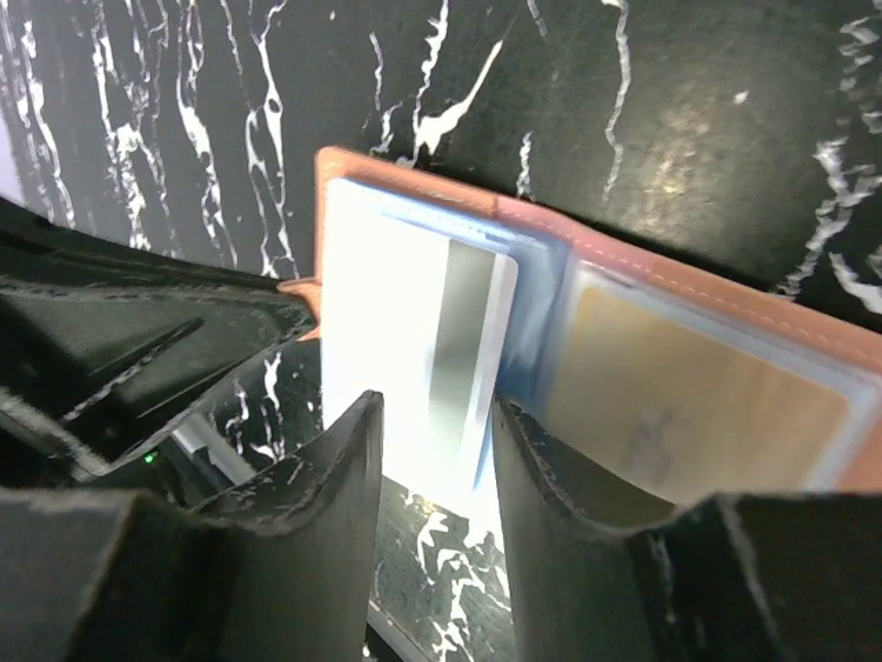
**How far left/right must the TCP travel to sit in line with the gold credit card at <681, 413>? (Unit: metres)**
right by 0.053m

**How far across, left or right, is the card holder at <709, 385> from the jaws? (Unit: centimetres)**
right by 5.6cm

